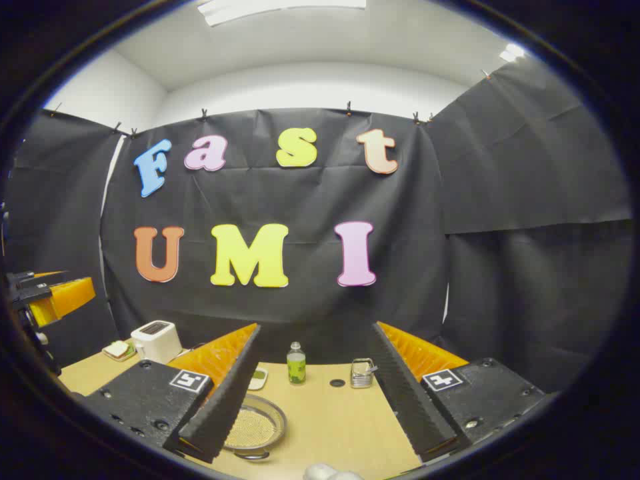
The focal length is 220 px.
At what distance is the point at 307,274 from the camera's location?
2.918ft

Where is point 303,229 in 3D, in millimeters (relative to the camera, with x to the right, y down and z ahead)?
(-73, -51, 916)

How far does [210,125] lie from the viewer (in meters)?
0.92

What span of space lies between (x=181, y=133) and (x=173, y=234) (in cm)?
64.1

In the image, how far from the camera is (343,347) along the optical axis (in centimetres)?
85.3

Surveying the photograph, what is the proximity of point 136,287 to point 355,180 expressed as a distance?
48.30 inches

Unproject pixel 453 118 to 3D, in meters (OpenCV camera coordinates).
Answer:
(0.665, -0.686, 0.732)

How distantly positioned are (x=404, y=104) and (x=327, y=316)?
1.45m

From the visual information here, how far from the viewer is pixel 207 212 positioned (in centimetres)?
90.2

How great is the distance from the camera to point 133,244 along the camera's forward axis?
29.15 inches

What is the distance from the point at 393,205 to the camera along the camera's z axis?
0.91 metres

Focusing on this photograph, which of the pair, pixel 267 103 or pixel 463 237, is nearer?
pixel 463 237

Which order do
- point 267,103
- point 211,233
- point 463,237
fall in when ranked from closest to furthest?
point 463,237 → point 211,233 → point 267,103

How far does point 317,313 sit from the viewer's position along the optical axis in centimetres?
86.7

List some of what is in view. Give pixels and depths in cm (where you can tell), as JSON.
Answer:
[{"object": "wooden table", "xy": [344, 427]}, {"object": "sandwich", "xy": [118, 350]}, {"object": "small green bottle", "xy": [296, 363], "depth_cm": 55.9}, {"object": "pot", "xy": [258, 427]}, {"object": "white toaster", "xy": [155, 341], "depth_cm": 52.5}]

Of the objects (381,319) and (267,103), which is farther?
(267,103)

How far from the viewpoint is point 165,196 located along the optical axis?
81.5 cm

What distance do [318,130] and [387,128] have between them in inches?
14.96
